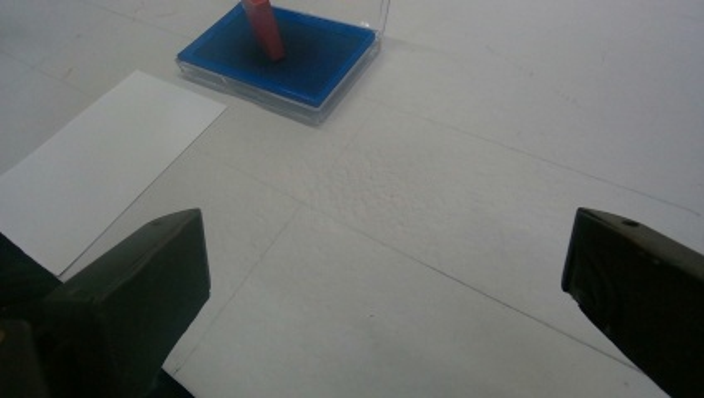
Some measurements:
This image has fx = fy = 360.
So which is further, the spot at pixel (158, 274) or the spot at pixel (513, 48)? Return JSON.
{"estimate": "spot at pixel (513, 48)"}
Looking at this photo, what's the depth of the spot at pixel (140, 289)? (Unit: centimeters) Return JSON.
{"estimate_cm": 6.3}
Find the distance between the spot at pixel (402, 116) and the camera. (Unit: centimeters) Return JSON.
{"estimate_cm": 24.3}
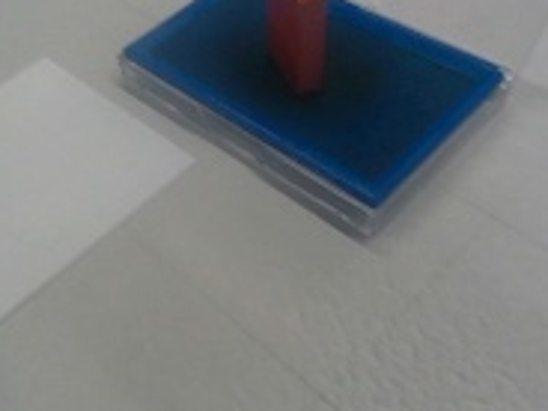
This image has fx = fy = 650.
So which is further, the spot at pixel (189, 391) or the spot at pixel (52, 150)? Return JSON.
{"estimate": "spot at pixel (52, 150)"}
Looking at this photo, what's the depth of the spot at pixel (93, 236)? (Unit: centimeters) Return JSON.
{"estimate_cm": 23.7}
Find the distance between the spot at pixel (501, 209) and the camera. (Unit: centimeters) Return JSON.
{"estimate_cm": 24.2}
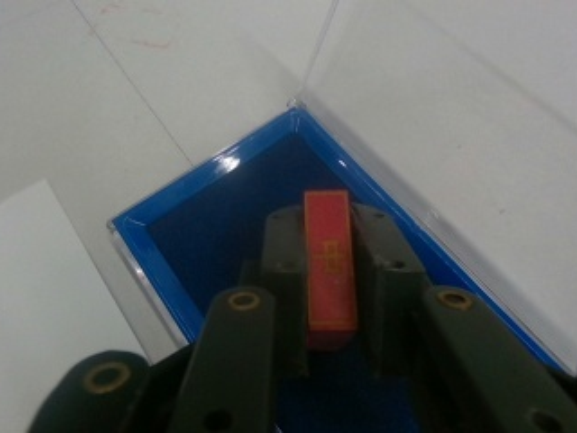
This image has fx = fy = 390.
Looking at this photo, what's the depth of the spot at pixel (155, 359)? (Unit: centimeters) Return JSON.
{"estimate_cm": 13.1}
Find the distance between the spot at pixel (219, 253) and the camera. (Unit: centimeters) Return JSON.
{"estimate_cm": 13.1}
